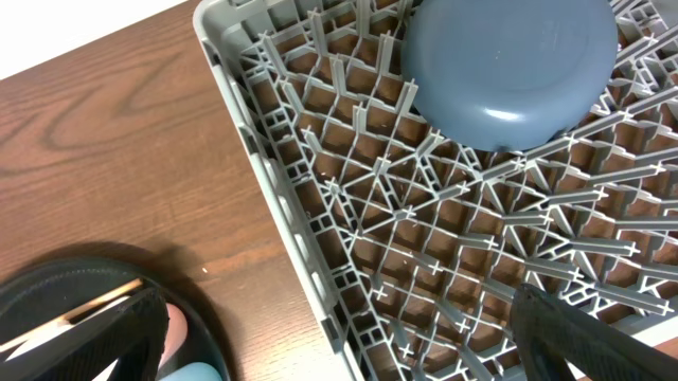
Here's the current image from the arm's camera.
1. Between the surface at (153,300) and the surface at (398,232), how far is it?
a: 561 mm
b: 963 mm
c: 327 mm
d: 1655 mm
c
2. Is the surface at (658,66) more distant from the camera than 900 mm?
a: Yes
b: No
b
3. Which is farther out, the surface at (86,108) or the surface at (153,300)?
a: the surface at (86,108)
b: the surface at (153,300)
a
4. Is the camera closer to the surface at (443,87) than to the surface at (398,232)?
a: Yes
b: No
a
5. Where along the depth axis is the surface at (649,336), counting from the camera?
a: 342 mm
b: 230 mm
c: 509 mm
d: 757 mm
a
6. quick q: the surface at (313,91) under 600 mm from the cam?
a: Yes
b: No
a
